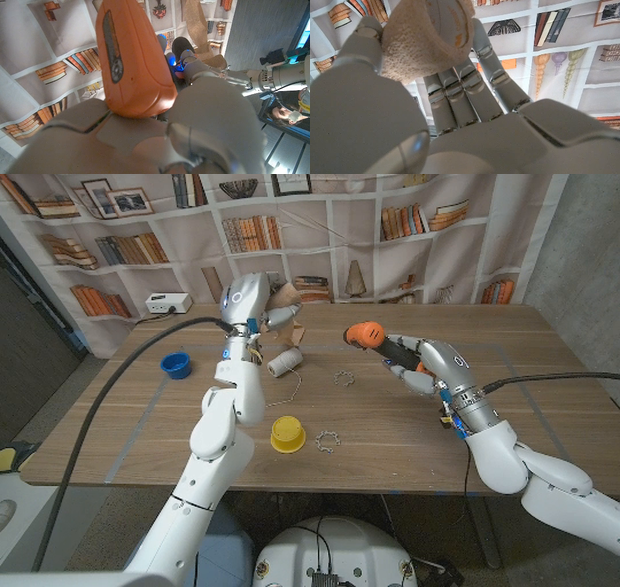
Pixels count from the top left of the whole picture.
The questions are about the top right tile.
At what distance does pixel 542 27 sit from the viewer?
1.762 ft

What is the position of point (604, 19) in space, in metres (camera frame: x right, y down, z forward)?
(0.441, -0.200, 0.521)

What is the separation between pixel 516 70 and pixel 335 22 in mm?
766

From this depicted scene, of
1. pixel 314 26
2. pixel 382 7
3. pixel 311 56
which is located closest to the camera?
pixel 382 7

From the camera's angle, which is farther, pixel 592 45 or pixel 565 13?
pixel 592 45

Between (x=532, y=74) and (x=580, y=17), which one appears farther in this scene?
(x=532, y=74)

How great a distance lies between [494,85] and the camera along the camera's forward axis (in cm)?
12.5

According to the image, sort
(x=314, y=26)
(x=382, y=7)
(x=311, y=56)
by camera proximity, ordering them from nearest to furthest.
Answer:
(x=382, y=7) < (x=314, y=26) < (x=311, y=56)

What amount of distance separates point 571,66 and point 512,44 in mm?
240

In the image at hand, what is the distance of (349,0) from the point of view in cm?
49.9

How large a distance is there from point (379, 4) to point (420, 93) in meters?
0.379

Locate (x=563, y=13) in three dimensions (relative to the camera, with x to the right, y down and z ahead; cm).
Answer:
(31.7, -22.1, 51.4)

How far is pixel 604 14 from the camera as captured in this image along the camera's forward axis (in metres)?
0.515

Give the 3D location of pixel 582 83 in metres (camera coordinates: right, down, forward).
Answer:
(0.462, -0.014, 0.643)

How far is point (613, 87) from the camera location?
64.4 cm

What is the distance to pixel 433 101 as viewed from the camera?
0.122 metres

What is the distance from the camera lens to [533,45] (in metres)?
0.569

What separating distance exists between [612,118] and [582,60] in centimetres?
33.5

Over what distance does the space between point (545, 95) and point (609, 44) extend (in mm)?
251

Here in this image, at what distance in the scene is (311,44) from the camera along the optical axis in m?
0.586

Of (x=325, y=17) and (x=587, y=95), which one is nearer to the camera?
(x=325, y=17)

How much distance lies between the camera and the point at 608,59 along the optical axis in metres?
0.586

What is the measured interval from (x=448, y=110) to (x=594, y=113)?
0.836m
